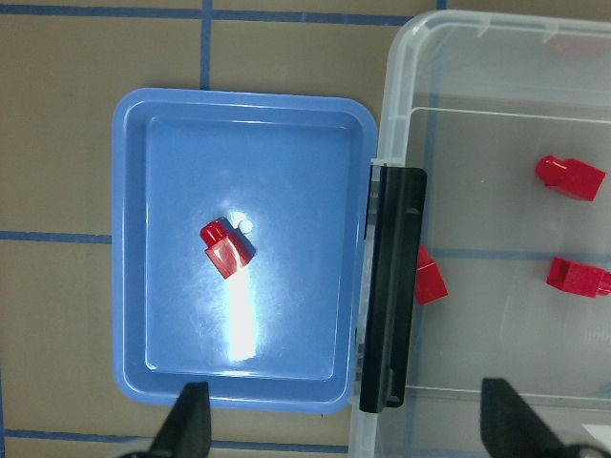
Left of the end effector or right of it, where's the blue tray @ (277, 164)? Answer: From what I can see, left.
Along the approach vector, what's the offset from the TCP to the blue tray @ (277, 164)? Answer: Close to 32.1 cm.
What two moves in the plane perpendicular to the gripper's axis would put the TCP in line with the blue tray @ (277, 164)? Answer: Go 4.8 cm to the left and 9.2 cm up.
